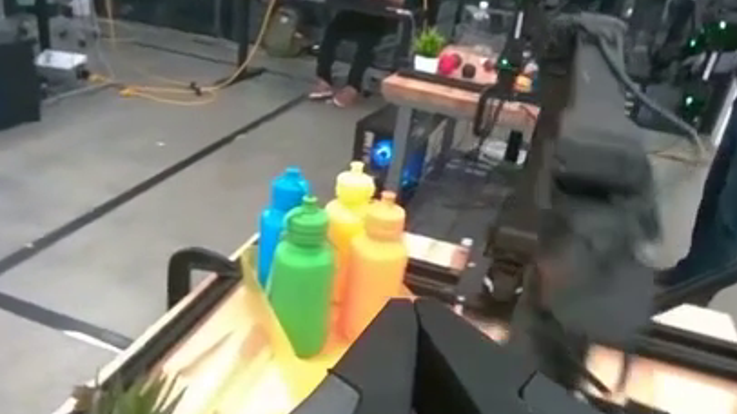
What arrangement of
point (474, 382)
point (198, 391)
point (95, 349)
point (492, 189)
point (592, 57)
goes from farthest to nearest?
point (492, 189) > point (95, 349) > point (198, 391) > point (592, 57) > point (474, 382)

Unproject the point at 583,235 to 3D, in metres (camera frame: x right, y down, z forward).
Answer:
(0.142, 0.019, 0.389)

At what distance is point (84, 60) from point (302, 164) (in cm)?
218.1

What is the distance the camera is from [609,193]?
42.0 centimetres

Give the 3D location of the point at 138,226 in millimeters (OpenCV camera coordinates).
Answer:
(-1047, 88, 2668)

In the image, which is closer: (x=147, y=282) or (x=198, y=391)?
(x=198, y=391)

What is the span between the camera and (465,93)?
211.9 cm

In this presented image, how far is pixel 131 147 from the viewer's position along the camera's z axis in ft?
11.37

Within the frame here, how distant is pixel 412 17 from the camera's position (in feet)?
13.20

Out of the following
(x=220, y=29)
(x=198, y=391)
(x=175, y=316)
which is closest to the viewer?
(x=198, y=391)

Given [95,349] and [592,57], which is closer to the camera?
[592,57]

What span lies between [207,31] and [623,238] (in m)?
5.57

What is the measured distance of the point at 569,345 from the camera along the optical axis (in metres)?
0.40

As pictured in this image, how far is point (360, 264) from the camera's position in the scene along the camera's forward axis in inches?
27.97

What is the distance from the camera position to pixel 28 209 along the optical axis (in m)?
2.68

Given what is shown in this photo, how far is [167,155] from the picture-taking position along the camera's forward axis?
3.42 m

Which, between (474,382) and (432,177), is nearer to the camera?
(474,382)

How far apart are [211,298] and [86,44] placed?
5.13 m

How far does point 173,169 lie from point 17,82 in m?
1.11

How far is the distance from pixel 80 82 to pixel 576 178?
4.65 meters

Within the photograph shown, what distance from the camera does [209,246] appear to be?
2.58 metres

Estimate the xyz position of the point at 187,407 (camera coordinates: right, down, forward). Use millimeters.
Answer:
(-194, 216, 624)

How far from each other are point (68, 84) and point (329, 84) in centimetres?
193.4
